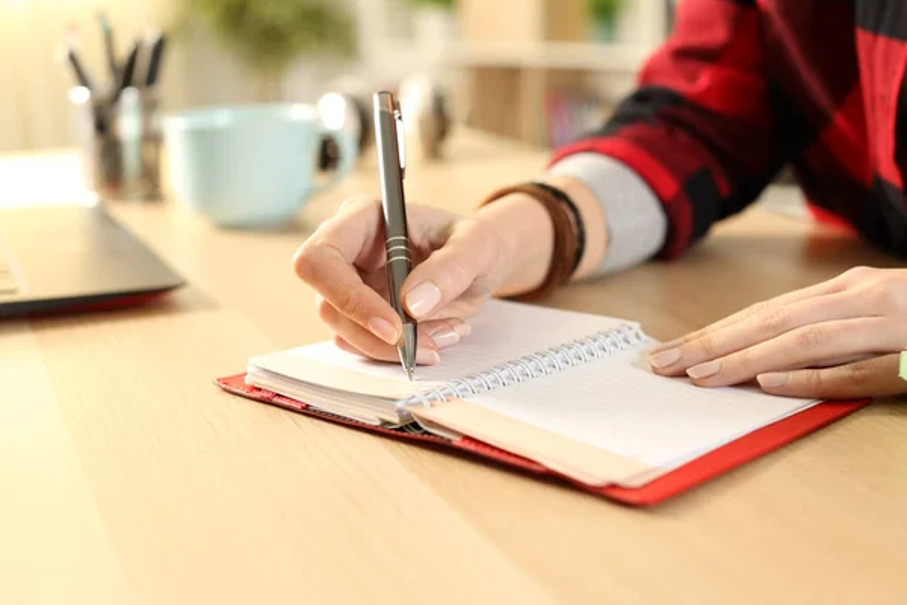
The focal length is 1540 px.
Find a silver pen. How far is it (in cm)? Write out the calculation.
Location: (393, 215)
Edge pixels: (384, 94), (411, 378)
Apparent size = √((411 - 384)² + (378 - 94)²) = 285 px
Real size ≈ 14.0 cm
Distance from the camera = focal length × real size / apparent size = 1540 × 14.0 / 285 = 75.6 cm
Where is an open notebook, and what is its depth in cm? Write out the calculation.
Location: (534, 395)
Edge pixels: (248, 368), (815, 404)
Apparent size = √((815 - 248)² + (404 - 368)²) = 568 px
Real size ≈ 24.9 cm
Distance from the camera = focal length × real size / apparent size = 1540 × 24.9 / 568 = 67.5 cm
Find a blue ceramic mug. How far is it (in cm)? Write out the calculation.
Location: (251, 161)
Edge pixels: (168, 164), (355, 158)
Apparent size = √((355 - 168)² + (164 - 158)²) = 187 px
Real size ≈ 13.1 cm
Distance from the camera = focal length × real size / apparent size = 1540 × 13.1 / 187 = 107.9 cm
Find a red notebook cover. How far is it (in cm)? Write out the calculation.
Location: (611, 492)
Edge pixels: (216, 383), (856, 410)
Apparent size = √((856 - 216)² + (410 - 383)²) = 641 px
Real size ≈ 26.1 cm
Distance from the camera = focal length × real size / apparent size = 1540 × 26.1 / 641 = 62.7 cm
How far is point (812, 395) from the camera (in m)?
0.678
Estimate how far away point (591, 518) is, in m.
0.589
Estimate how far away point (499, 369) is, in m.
0.698
